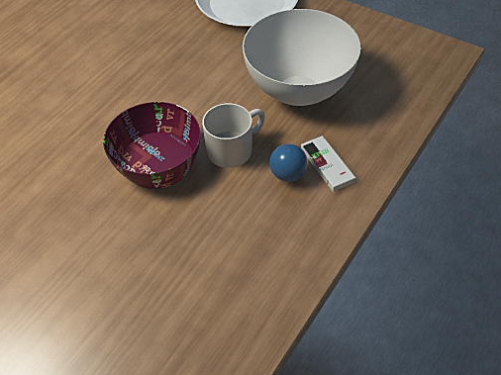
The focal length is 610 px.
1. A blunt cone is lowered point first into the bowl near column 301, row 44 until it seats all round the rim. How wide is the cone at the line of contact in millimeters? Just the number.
181
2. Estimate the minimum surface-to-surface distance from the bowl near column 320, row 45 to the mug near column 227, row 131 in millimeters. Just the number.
31
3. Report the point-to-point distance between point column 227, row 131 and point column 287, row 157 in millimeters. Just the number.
140
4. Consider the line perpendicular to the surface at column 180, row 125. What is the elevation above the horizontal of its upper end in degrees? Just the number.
20
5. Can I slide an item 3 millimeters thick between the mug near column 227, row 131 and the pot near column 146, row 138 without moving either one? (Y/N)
Y
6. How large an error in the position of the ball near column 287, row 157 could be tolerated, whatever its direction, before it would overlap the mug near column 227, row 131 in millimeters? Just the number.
39
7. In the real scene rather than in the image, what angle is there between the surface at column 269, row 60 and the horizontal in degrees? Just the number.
51
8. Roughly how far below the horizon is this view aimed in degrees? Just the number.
52
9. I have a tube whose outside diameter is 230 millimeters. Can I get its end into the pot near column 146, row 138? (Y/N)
N
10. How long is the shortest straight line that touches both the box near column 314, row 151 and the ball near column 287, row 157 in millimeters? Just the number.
17
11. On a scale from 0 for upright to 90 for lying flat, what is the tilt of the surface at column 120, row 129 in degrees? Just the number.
15
